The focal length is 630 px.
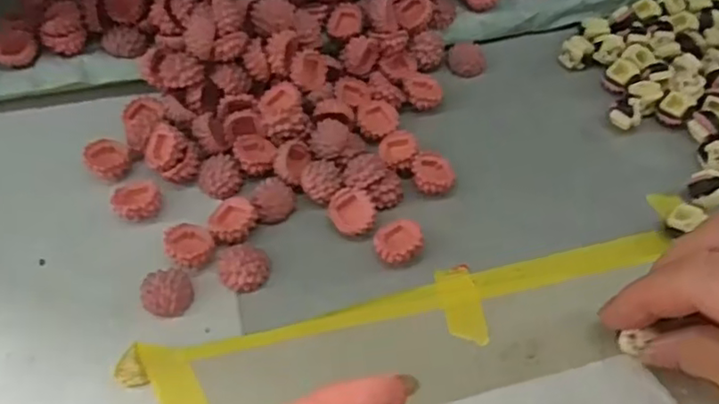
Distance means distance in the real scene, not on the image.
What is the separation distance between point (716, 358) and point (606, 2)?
217 mm

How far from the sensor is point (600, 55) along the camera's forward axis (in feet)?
1.097

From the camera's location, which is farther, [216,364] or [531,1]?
[531,1]

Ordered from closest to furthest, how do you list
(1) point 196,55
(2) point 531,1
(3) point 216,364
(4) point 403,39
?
(3) point 216,364
(1) point 196,55
(4) point 403,39
(2) point 531,1

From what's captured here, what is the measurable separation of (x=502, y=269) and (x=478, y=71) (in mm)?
117

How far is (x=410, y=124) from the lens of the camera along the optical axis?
31.4 centimetres

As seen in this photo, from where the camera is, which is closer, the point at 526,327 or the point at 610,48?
the point at 526,327

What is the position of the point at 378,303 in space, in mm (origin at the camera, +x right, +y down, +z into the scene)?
(8, 41, 257)

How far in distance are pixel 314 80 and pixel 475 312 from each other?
132 millimetres

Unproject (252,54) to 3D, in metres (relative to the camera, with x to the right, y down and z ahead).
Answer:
(-0.049, -0.068, 0.293)

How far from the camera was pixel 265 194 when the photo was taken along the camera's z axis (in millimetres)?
274

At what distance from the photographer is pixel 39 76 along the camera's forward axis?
301 millimetres

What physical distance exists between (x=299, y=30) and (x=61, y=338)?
0.169 metres

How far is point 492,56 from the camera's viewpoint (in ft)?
1.119

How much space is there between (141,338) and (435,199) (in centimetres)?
13.6

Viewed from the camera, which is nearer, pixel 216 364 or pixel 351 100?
pixel 216 364

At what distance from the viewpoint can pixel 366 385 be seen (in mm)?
165

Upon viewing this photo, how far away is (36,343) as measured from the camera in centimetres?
24.3

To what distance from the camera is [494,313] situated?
0.828 ft

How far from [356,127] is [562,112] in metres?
0.107

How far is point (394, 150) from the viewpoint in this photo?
0.977 ft

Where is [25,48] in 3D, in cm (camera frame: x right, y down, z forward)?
(-16.0, -7.4, 30.4)

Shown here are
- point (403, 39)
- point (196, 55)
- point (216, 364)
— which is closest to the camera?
point (216, 364)
